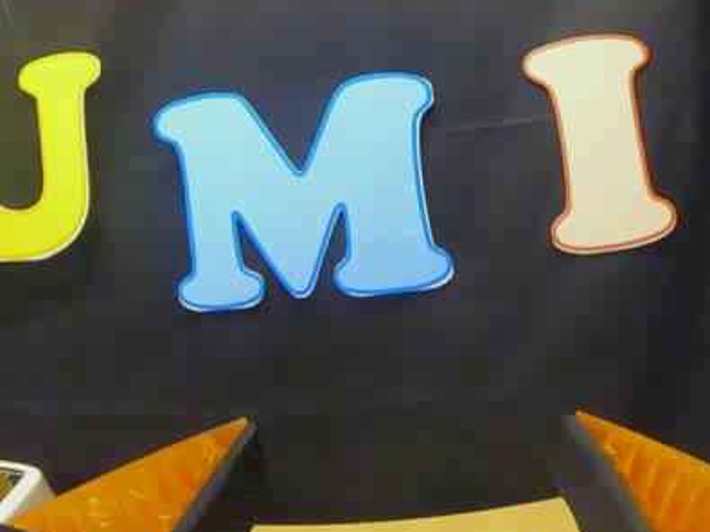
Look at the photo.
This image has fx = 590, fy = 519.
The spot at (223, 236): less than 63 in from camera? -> Yes
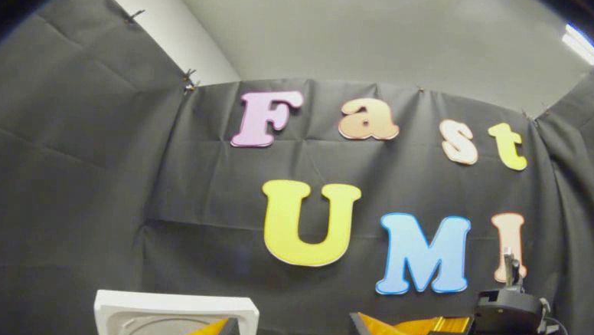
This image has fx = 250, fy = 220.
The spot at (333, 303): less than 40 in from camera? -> Yes
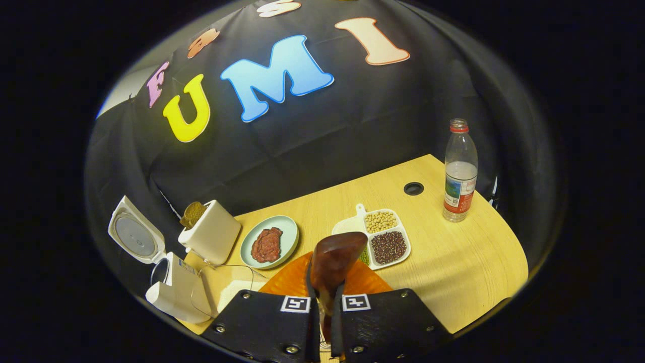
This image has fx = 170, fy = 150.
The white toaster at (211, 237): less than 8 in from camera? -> No
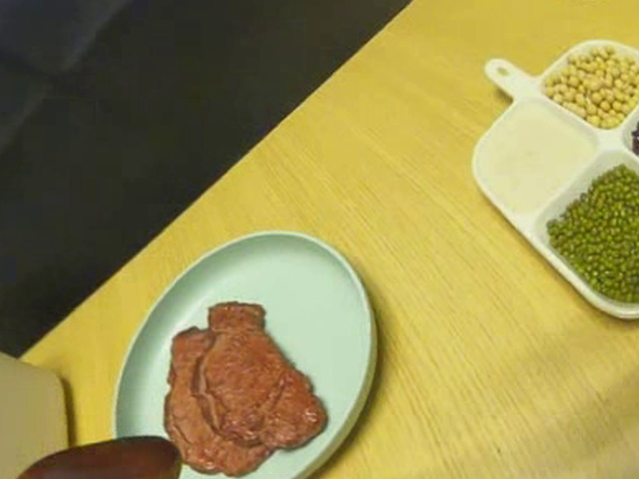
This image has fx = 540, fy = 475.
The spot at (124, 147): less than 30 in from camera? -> Yes
